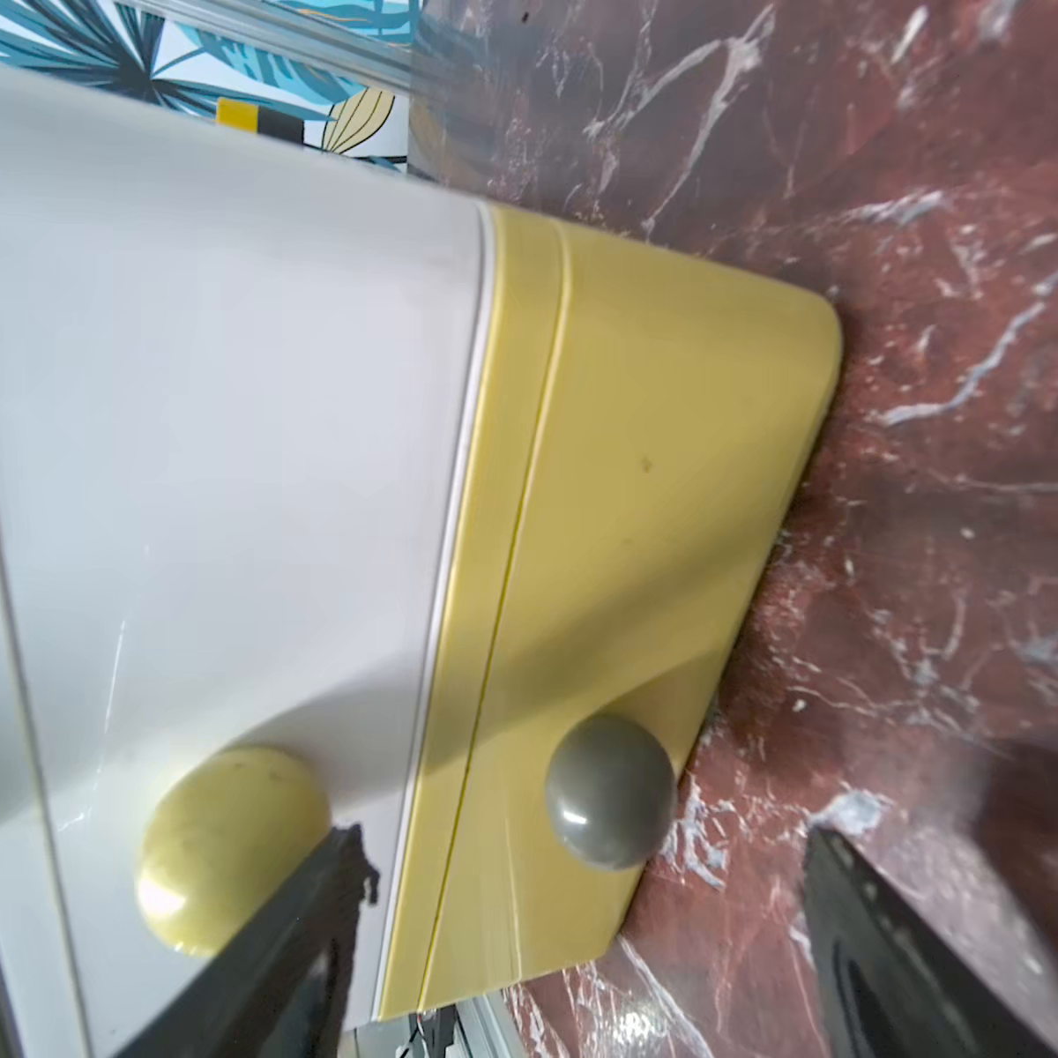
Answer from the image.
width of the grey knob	2.8cm.
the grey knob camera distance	12.0cm.
